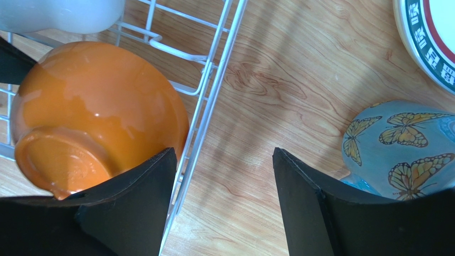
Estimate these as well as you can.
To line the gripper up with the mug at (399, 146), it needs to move 0.115 m to the right.
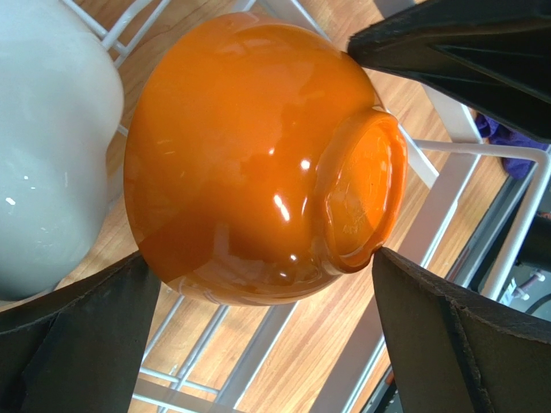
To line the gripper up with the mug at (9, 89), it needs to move 0.047 m to the left.
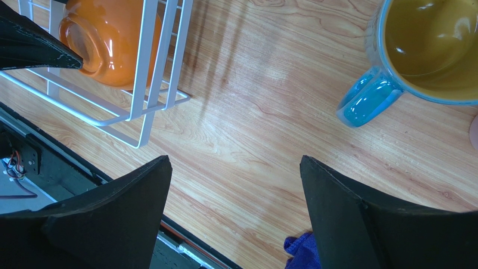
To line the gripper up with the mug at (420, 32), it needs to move 0.160 m to the right.
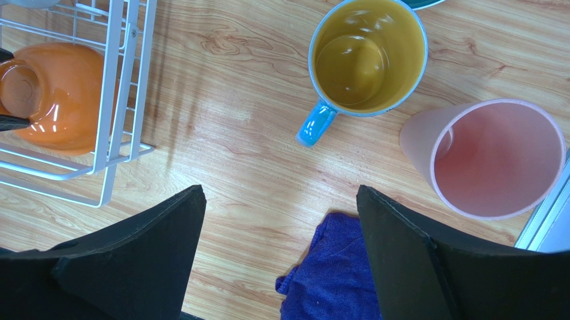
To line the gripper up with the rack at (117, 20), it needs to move 0.135 m to the left.
